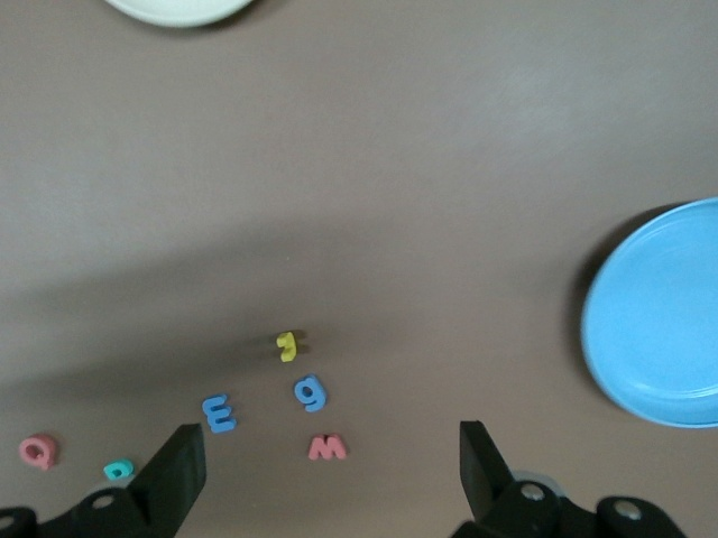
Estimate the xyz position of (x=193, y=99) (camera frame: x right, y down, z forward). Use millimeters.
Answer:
(-141, -144, 363)

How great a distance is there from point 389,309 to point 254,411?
0.556ft

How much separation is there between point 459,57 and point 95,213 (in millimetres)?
342

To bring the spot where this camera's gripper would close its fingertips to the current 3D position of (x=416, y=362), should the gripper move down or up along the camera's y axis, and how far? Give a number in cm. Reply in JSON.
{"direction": "down", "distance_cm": 2.5}

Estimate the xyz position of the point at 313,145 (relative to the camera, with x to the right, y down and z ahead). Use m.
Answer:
(-0.040, -0.106, 0.365)

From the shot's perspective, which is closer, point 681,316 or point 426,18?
point 426,18

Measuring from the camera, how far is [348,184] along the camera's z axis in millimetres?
370

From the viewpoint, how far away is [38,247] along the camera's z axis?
40.1cm

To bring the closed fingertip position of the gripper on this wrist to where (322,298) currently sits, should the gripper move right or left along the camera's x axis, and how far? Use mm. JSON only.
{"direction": "left", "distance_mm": 24}

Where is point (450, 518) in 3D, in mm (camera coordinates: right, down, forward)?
(90, 251, 436)

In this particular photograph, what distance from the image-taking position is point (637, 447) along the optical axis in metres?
0.405

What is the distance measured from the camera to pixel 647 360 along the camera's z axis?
1.252ft

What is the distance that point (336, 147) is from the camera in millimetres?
364

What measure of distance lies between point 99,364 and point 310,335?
8.42 inches

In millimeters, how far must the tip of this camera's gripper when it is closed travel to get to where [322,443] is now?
275

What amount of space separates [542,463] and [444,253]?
0.228m

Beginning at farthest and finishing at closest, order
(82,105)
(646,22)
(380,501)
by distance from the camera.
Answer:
(380,501) > (82,105) > (646,22)

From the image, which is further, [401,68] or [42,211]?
[42,211]

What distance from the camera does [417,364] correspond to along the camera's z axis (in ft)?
1.318

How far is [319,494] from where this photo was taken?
440 millimetres

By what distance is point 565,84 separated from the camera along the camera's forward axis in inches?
13.45

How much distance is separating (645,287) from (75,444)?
57.0 cm

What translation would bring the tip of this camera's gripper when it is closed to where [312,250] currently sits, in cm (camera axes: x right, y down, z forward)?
(-3.3, -7.8, 22.1)

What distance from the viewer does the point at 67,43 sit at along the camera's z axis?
0.359 meters

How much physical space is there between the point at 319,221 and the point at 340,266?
0.143ft

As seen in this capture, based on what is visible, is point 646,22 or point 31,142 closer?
point 646,22

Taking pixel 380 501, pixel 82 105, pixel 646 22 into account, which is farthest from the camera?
pixel 380 501
